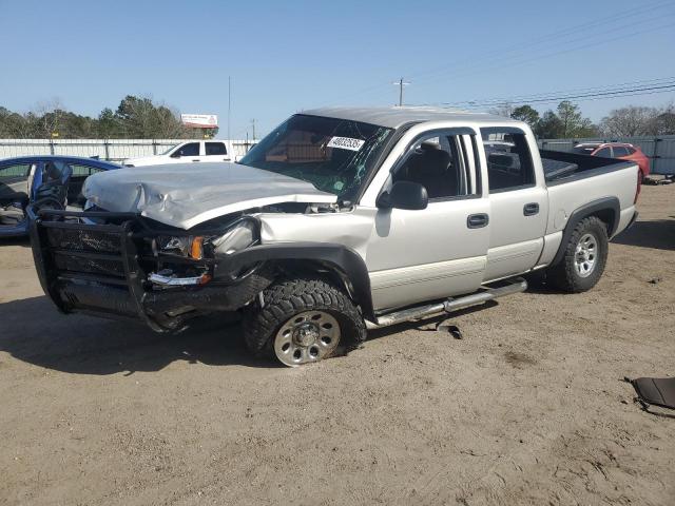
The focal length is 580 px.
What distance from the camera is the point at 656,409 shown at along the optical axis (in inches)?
145

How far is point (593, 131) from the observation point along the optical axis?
6944cm

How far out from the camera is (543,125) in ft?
223

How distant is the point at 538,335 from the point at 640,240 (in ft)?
19.5

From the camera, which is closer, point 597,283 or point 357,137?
point 357,137

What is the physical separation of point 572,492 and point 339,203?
2.29 m

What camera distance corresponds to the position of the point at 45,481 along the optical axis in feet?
9.30

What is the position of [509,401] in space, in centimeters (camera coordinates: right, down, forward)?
(113, 97, 378)

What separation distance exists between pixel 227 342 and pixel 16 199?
6.28 metres

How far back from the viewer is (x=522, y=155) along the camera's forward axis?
554cm

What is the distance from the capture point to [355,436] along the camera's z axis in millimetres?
3297

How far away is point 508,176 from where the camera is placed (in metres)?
5.67

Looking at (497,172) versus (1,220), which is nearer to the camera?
(497,172)

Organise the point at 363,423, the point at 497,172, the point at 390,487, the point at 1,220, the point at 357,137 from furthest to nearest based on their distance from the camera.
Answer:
the point at 1,220 > the point at 497,172 > the point at 357,137 > the point at 363,423 > the point at 390,487

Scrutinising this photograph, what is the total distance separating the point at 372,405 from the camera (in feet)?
12.1

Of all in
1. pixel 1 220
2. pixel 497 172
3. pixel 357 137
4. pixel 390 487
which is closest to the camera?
pixel 390 487

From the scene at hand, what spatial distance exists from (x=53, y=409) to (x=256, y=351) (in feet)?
4.30

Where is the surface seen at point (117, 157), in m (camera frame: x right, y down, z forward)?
(-10.91, -4.73, 28.55)

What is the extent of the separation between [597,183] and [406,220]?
9.36 ft

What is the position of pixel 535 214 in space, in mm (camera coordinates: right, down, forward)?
(1844, -359, 5367)

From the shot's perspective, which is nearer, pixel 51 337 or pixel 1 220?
pixel 51 337

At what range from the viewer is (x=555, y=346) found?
479 cm

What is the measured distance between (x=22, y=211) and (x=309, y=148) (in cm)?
635
